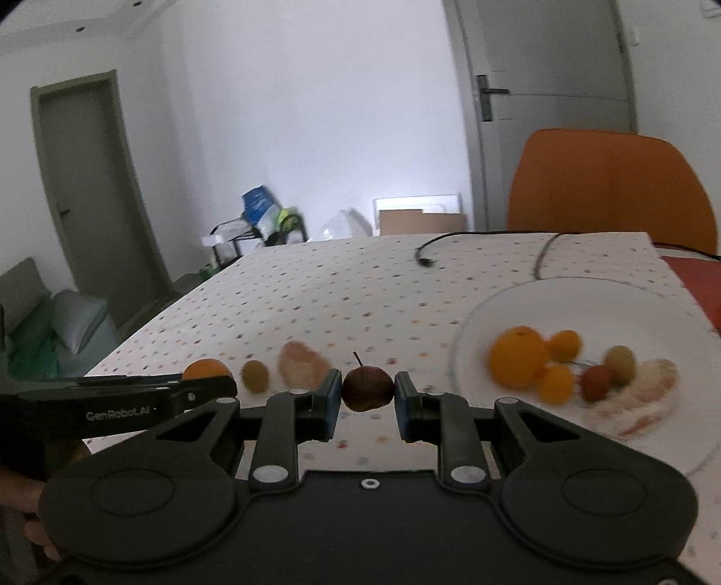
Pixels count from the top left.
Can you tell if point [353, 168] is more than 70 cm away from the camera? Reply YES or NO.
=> YES
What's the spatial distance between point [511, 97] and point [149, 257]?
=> It comes to 264 cm.
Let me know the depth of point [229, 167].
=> Roughly 188 cm from the viewpoint.
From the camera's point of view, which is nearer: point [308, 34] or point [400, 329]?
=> Going with point [400, 329].
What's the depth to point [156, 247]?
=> Somewhere near 226 cm.
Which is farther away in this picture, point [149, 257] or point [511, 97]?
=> Point [149, 257].
